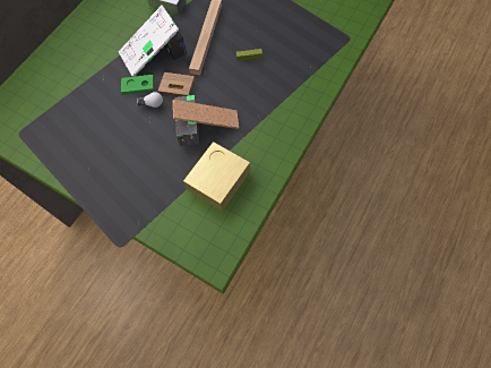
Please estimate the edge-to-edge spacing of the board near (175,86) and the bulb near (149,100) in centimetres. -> 0.9 cm.
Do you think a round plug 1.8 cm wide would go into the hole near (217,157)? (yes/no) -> Yes.
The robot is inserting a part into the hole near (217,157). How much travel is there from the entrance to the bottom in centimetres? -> 0.4 cm.
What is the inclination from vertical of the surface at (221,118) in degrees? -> 63°.
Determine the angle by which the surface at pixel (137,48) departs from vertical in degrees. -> 61°.
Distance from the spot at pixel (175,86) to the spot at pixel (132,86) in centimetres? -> 9.0 cm.
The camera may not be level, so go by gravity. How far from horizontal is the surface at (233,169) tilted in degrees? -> 0°.
